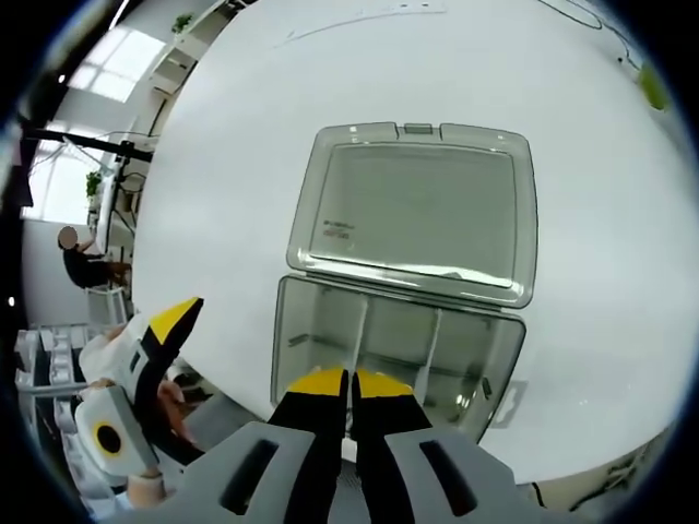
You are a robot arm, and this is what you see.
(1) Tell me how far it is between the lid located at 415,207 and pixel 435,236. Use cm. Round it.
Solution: 2 cm
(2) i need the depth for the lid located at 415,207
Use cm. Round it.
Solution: 14 cm
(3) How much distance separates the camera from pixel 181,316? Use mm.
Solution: 123 mm
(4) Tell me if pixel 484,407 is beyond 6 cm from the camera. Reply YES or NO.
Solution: YES
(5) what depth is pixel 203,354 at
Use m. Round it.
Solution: 0.27 m
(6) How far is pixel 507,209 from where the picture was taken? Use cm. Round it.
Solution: 12 cm
